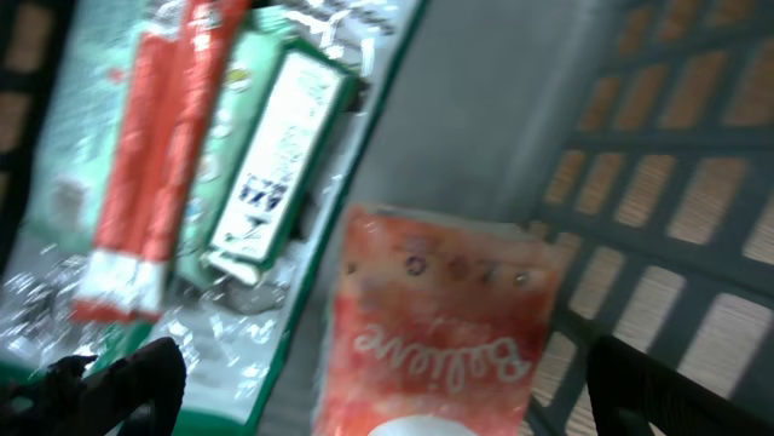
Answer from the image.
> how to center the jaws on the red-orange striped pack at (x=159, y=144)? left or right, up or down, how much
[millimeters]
left by 86, up by 33
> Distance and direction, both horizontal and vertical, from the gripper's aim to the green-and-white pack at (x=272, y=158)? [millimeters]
left by 45, up by 25
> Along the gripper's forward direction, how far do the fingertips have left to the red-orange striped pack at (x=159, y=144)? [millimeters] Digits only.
73
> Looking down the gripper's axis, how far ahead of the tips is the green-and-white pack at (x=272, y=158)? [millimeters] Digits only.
79
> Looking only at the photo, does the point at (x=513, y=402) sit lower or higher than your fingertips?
lower
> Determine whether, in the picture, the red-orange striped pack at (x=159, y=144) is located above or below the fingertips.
above
